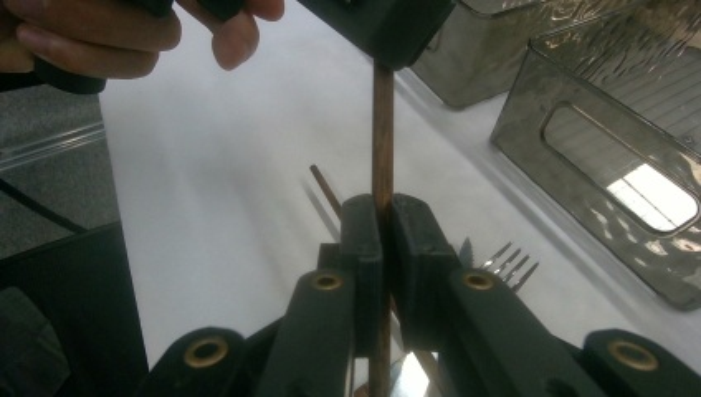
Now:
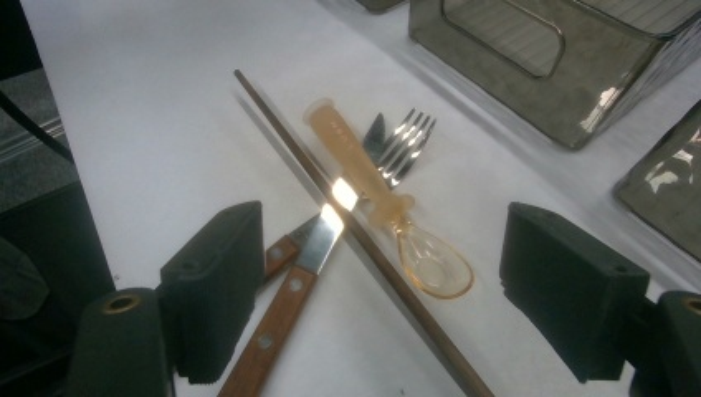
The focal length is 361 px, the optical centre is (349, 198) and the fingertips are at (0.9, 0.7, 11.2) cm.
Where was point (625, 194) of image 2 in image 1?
out of view
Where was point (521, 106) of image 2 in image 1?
[619, 246]
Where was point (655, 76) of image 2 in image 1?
out of view
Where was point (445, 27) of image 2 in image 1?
[541, 148]
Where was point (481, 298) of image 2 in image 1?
out of view
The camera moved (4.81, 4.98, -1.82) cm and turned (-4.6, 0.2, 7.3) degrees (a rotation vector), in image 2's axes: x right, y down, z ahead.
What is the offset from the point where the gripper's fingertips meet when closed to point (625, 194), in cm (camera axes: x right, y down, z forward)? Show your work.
In image 1: out of view, so can't triangulate
Estimated depth ≈ 18.6 cm
Right of the camera ≈ 14.4 cm
Down from the camera ≈ -0.2 cm
From the fingertips = (right, down, depth) − fingertips = (14.4, -0.2, 18.6) − (0.9, 0.7, 11.2) = (13.5, -0.9, 7.4) cm
Would the fingertips close on that exact spot? no
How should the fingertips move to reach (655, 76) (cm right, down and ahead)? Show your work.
In image 1: out of view, so can't triangulate
Estimated depth ≈ 18.9 cm
Right of the camera ≈ 16.2 cm
Down from the camera ≈ -6.4 cm
From the fingertips = (right, down, depth) − fingertips = (16.2, -6.4, 18.9) − (0.9, 0.7, 11.2) = (15.3, -7.1, 7.7) cm
Would the fingertips close on that exact spot? no
